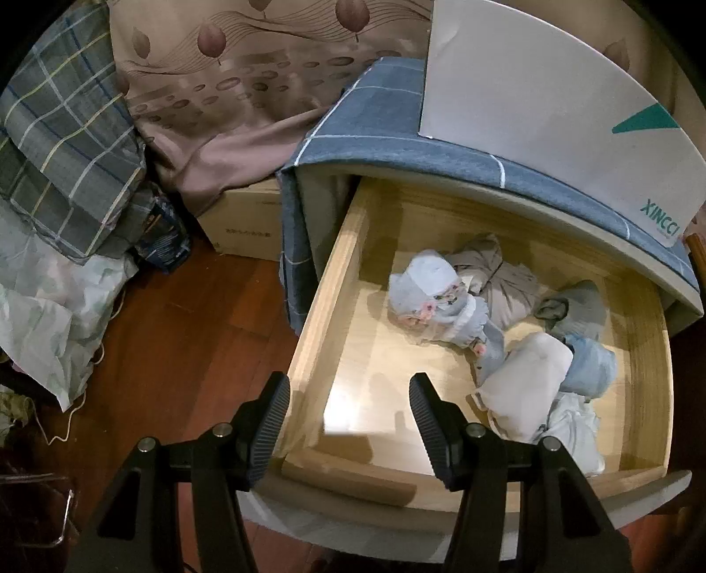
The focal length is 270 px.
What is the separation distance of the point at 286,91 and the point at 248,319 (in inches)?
20.06

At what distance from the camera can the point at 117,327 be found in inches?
23.48

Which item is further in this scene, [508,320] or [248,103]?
[248,103]

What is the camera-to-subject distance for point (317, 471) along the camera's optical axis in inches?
5.01

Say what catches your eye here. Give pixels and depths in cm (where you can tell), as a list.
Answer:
- wooden drawer (327,309): 17.8 cm
- blue checked cloth (397,119): 17.3 cm
- white roll (525,392): 16.7 cm
- cardboard box (247,221): 54.3 cm
- leaf-print curtain (247,88): 39.6 cm
- white box (552,110)

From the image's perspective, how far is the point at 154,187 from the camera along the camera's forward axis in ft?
1.744

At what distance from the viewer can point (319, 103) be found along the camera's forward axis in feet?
1.425

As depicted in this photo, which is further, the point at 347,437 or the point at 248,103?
the point at 248,103

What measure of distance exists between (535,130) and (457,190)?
3.10 inches

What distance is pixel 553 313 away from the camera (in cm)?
22.7

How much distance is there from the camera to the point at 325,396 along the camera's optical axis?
20.6cm

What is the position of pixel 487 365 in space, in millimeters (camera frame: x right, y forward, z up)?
(116, 202, -52)

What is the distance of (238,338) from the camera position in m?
0.583

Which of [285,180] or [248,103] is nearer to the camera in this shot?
[285,180]

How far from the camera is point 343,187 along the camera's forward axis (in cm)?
21.8

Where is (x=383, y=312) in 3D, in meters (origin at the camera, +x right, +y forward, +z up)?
(0.033, 0.254, -0.008)

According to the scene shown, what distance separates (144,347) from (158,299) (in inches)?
5.79

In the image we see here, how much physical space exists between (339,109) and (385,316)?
191mm
